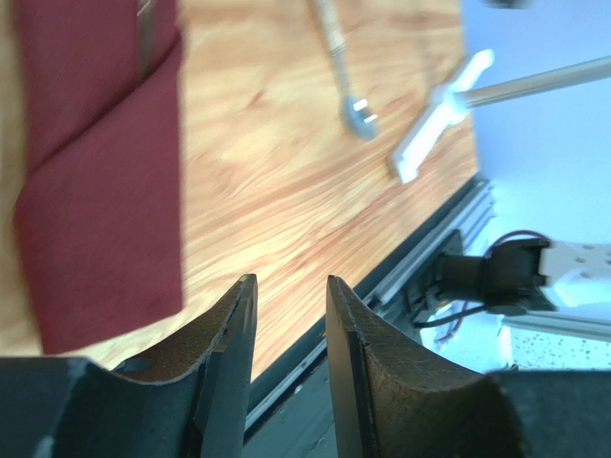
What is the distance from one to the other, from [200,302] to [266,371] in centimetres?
9.4

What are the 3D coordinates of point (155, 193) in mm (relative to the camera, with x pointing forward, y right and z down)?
(230, -85, -20)

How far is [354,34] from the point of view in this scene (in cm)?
42.9

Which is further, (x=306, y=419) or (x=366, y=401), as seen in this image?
(x=306, y=419)

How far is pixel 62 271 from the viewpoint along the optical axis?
0.193 m

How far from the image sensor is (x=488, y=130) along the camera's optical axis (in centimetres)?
75.1

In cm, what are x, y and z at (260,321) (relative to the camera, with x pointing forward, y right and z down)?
(32.9, -3.6, 7.4)

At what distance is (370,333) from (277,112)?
278 mm

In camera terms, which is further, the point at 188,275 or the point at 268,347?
the point at 268,347

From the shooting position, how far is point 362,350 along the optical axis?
0.272 ft

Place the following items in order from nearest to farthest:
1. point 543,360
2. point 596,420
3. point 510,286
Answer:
point 596,420
point 510,286
point 543,360

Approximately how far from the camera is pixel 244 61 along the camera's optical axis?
311 mm

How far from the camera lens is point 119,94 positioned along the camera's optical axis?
0.214 metres

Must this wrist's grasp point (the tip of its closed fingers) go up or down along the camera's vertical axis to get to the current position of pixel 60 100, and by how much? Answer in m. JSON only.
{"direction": "up", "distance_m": 0.081}

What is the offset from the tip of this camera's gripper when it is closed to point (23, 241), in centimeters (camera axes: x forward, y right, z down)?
(3.5, -12.4, -1.5)

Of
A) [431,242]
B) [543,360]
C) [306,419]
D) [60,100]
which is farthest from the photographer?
[543,360]

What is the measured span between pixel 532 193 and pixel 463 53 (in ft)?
0.947

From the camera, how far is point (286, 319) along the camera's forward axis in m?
0.354

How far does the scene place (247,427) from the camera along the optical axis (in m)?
0.324

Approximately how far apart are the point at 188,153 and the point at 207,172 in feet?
0.065

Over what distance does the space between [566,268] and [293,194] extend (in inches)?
12.58

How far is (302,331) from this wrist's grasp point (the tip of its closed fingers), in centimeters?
23.4

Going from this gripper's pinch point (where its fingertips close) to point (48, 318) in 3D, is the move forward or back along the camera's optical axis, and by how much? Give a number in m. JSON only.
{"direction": "forward", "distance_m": 0.045}

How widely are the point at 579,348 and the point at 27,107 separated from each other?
272.4cm

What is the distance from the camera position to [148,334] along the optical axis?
0.253 meters

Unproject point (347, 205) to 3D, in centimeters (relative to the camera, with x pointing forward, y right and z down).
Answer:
(42.2, 4.2, -2.3)

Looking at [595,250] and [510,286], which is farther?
[510,286]
